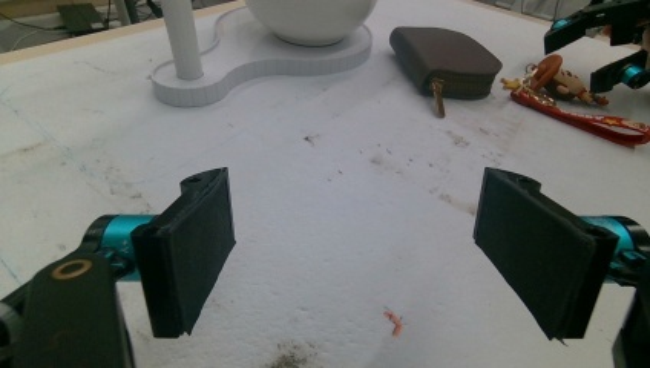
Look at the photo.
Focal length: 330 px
Q1. What depth would a depth sensor at the camera report for the spot at pixel <457, 221>?
A) 20 cm B) 47 cm C) 72 cm D) 30 cm
A1. A) 20 cm

Q2. Let me know the depth of the spot at pixel <282, 315>.
A) 26 cm B) 15 cm
A2. B) 15 cm

Q3. How far is the spot at pixel <112, 45> from where the picture was taken?
A) 54 cm B) 32 cm
A3. B) 32 cm

Q4. Give me the depth of the spot at pixel <223, 134>.
A) 24 cm B) 17 cm
A4. A) 24 cm

Q5. From the camera's point of view, is the spot at pixel <590, 250> or the spot at pixel <25, 236> farther away?
A) the spot at pixel <25, 236> B) the spot at pixel <590, 250>
A5. A) the spot at pixel <25, 236>

Q6. The spot at pixel <345, 201> — depth?
A) 20 cm B) 8 cm C) 13 cm D) 31 cm
A6. A) 20 cm

